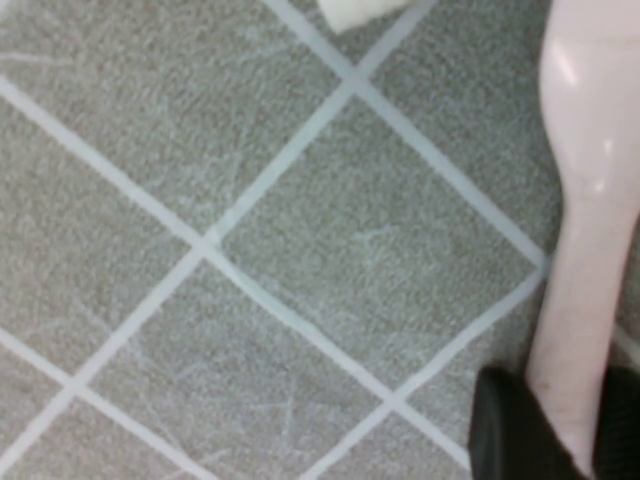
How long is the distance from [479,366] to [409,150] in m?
0.047

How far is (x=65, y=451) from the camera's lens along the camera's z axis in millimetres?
129

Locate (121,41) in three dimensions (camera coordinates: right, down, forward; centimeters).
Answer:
(-3.3, -3.5, 10.1)

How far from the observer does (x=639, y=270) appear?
0.377 feet

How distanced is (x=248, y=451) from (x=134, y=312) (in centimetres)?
3.9

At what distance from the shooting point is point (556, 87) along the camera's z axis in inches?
3.92

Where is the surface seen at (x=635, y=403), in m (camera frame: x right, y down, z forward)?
(0.054, 0.025, 0.104)

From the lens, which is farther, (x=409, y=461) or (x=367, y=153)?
(x=409, y=461)

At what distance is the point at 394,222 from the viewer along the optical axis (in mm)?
113

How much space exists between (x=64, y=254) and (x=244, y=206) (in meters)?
0.035

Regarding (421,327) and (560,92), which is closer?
(560,92)

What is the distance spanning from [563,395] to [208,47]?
89mm

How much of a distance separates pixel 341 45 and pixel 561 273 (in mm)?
55

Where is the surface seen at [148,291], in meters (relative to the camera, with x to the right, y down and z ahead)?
(-0.033, 0.007, 0.117)

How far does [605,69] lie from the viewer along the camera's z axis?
0.097 metres

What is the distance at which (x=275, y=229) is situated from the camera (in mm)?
113

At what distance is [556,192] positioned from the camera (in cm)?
11.3

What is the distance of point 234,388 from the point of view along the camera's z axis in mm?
124

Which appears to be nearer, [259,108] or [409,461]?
[259,108]

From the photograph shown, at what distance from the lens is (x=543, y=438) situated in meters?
0.089
